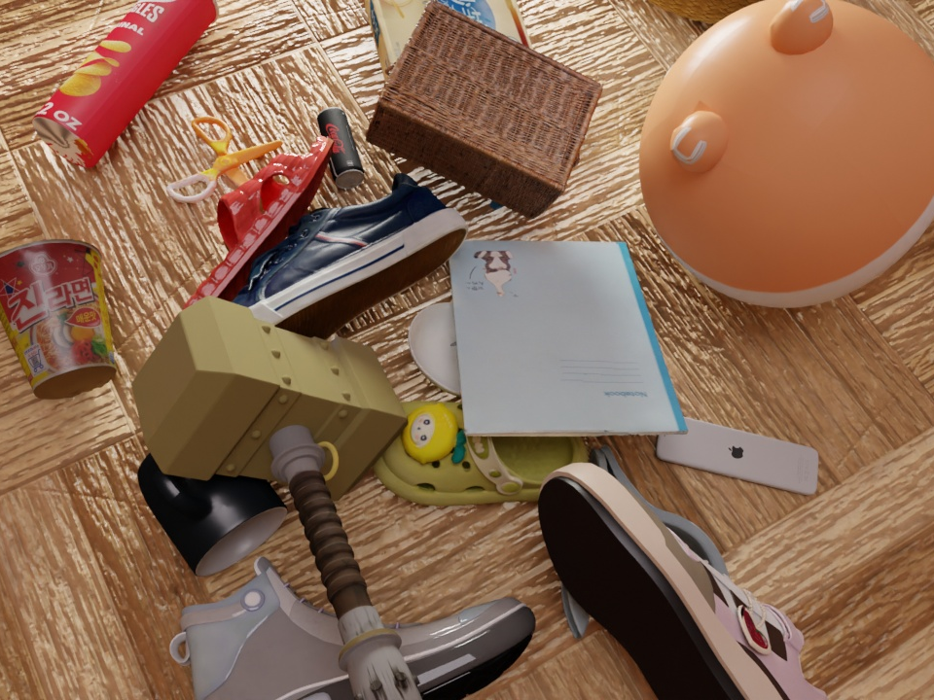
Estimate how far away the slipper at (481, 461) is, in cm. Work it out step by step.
Opposite edges: (402, 406), (587, 459)
True span across the view ≈ 16.1 cm
Span in the image = √((587 - 402)² + (459 - 406)²) = 192 px
Focal length ≈ 890 px
Distance = focal length · true span / span in the image = 890 · 16.1 / 192 = 74.6 cm
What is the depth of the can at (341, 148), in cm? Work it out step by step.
Opposite edges: (328, 107), (352, 188)
True span across the view ≈ 8.4 cm
Span in the image = √((352 - 328)² + (188 - 107)²) = 84 px
Distance = focal length · true span / span in the image = 890 · 8.4 / 84 = 89.0 cm
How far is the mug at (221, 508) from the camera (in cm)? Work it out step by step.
Opposite edges: (150, 454), (228, 567)
True span across the view ≈ 10.7 cm
Span in the image = √((228 - 150)² + (567 - 454)²) = 137 px
Distance = focal length · true span / span in the image = 890 · 10.7 / 137 = 69.5 cm
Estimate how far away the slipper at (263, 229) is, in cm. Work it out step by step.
Opposite edges: (326, 137), (184, 307)
True span across the view ≈ 20.0 cm
Span in the image = √((326 - 184)² + (307 - 137)²) = 222 px
Distance = focal length · true span / span in the image = 890 · 20.0 / 222 = 80.2 cm
